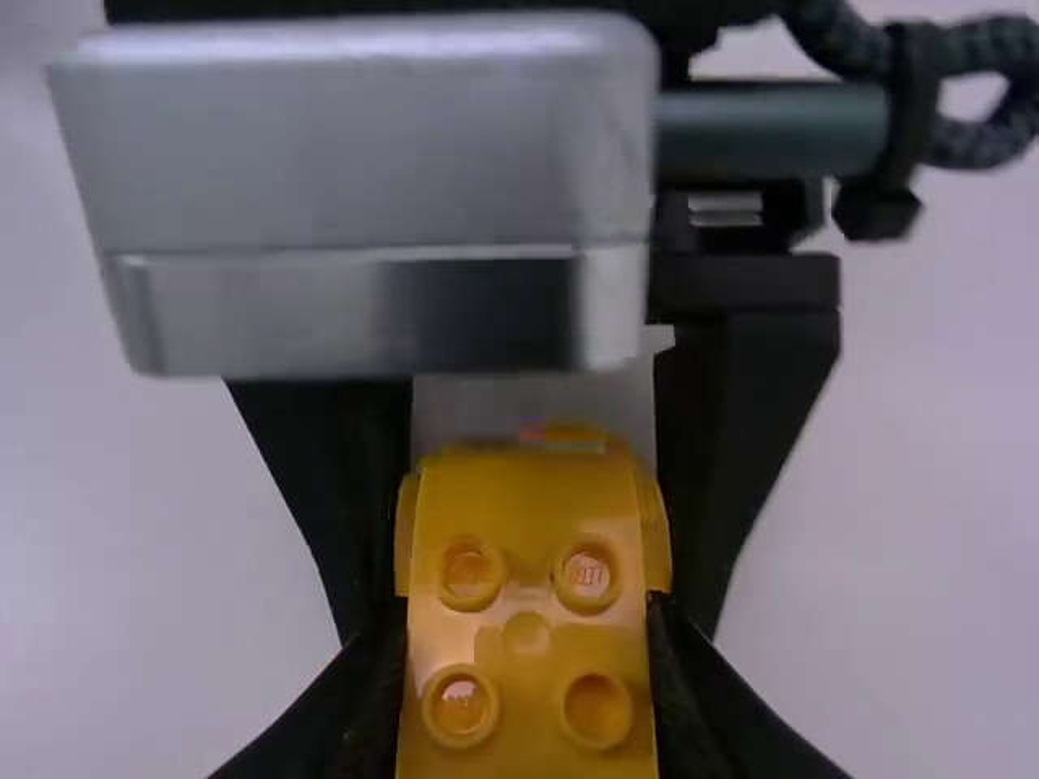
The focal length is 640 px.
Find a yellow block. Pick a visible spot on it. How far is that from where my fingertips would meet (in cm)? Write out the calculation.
Where the fingertips would meet: at (526, 630), depth ≈ 9.5 cm
Yellow block: at (531, 539), depth ≈ 8.7 cm
Ahead = object depth - fingertip depth = 8.7 - 9.5 = -0.8 cm
Right of the fingertips ≈ 0.1 cm
Down from the fingertips ≈ -1.5 cm
Straight-line distance = sqrt(ahead^2 + right^2 + down^2) = sqrt((-0.8)^2 + 0.1^2 + (-1.5)^2) = 1.7 cm
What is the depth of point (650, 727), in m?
0.08
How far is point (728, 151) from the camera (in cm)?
6.9
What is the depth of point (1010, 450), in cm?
17.6
